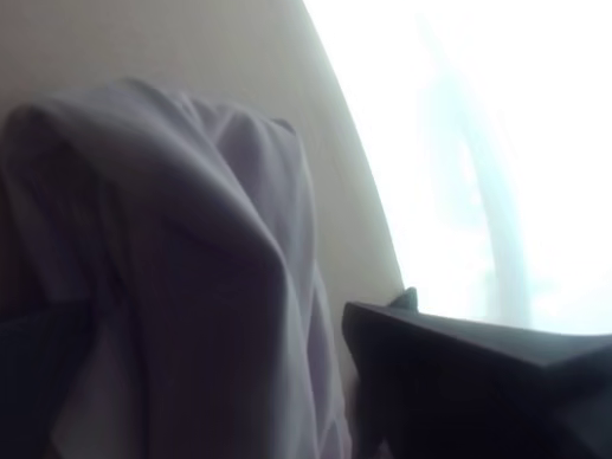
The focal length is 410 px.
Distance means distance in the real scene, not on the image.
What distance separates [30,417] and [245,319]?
0.189ft

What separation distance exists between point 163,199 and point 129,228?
0.013 meters

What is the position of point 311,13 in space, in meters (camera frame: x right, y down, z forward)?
(0.018, -0.275, 0.471)

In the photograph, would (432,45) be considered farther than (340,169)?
Yes

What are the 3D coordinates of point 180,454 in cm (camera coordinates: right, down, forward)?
(-3.2, 6.4, 9.8)

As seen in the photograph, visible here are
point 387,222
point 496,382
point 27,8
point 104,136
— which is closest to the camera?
point 496,382

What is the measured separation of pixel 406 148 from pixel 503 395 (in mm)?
575

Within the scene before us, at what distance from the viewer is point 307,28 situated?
43.7cm

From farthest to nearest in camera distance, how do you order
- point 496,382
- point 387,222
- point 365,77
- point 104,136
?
1. point 365,77
2. point 387,222
3. point 104,136
4. point 496,382

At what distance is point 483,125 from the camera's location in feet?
1.802

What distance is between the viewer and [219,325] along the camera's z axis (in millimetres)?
102

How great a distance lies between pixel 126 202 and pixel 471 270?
0.614m

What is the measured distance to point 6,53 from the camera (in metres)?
0.124

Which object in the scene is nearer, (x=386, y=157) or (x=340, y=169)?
(x=340, y=169)

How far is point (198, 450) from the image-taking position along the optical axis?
0.319 ft

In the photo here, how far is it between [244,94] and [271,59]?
7.6 cm

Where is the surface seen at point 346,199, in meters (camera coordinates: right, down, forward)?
(0.041, -0.030, 0.410)

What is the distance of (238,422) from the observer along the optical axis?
0.099m

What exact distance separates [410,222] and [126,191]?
1.864ft

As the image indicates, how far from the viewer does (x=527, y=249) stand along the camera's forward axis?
1.891 feet

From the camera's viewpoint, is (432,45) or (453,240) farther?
(453,240)

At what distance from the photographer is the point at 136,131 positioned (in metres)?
0.098

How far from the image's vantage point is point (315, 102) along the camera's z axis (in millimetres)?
398
